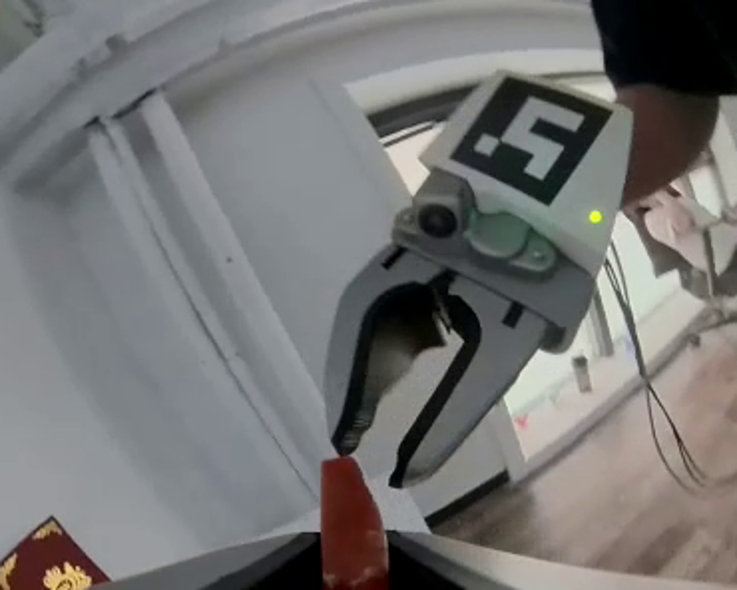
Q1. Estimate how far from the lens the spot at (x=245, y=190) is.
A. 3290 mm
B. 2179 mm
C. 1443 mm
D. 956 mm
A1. D

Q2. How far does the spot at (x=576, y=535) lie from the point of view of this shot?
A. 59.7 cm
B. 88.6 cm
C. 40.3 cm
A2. B

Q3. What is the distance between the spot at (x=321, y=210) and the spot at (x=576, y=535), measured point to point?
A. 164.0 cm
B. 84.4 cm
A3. A

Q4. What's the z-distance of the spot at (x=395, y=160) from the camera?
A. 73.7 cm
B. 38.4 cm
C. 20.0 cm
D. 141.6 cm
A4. D

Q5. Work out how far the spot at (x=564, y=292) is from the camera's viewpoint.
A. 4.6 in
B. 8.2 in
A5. A

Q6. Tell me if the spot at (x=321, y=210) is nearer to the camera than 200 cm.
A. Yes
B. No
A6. A

